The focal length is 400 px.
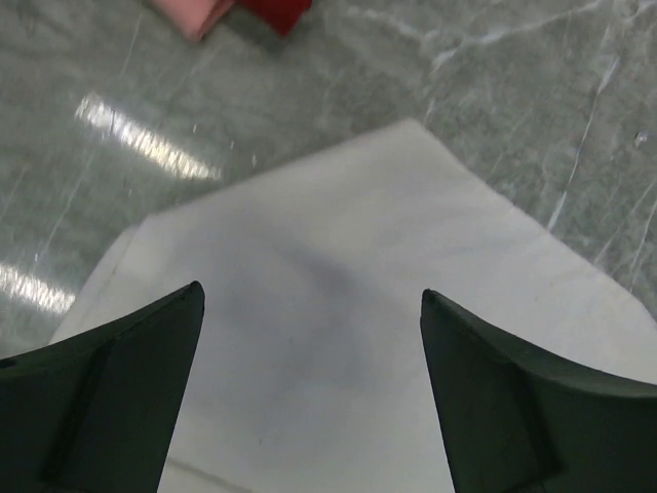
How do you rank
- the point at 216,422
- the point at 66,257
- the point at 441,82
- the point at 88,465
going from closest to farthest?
the point at 88,465 → the point at 66,257 → the point at 216,422 → the point at 441,82

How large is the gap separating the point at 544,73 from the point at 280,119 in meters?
0.19

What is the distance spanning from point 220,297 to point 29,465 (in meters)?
0.16

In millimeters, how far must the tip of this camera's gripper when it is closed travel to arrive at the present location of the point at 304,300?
95

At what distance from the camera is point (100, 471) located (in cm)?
8.5

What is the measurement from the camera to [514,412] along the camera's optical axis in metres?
0.07

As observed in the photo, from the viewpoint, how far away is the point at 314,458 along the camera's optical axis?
25.7 centimetres

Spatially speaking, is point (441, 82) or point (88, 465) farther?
point (441, 82)

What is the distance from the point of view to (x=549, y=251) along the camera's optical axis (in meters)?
0.30

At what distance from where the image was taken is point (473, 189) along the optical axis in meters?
0.27

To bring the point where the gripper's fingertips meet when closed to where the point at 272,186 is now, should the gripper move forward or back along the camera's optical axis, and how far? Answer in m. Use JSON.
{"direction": "forward", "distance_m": 0.081}

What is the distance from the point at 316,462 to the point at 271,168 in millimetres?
187

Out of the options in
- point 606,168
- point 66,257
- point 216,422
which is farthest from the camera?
point 606,168

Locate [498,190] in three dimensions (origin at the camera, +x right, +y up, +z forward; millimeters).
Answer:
(120, 41, 280)

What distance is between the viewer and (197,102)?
212mm

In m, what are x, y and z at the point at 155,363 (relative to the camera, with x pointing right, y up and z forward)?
(-0.047, -0.031, 0.110)

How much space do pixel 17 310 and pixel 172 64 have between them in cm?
14.7

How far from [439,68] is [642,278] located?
0.25 metres

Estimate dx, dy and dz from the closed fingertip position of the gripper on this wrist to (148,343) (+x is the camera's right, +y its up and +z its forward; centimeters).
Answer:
(-4.1, -0.7, -4.4)

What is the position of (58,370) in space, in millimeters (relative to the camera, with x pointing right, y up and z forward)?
(-49, -22, 72)

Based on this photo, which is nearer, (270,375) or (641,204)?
(270,375)

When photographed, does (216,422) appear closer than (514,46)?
Yes

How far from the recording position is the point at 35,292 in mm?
199

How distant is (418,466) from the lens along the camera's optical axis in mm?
284

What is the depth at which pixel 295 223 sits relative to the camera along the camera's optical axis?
0.24 meters

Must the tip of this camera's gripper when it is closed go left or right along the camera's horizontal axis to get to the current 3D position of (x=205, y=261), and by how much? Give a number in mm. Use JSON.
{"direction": "left", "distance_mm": 61}

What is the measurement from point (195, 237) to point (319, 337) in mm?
95
